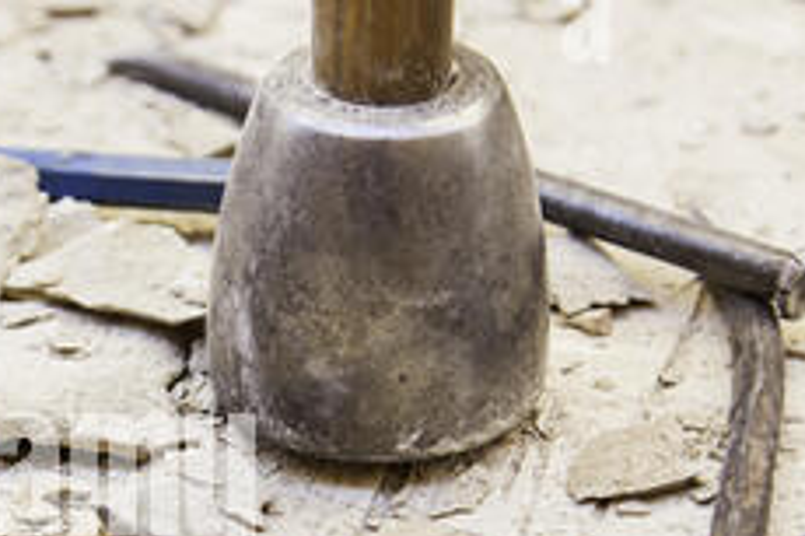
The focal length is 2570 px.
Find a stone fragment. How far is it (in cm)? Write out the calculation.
Position in the image: (124, 275)
Endpoints: (15, 271), (208, 278)
Apparent span = √((208 - 15)² + (278 - 271)²) = 193 px
Real span ≈ 5.0 cm
Depth = focal length × real span / apparent span = 2570 × 5.0 / 193 = 66.6 cm
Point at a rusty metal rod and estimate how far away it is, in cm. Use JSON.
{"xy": [568, 204], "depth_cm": 66.2}
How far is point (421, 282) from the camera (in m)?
0.585
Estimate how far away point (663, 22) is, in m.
0.773
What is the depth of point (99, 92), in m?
0.773
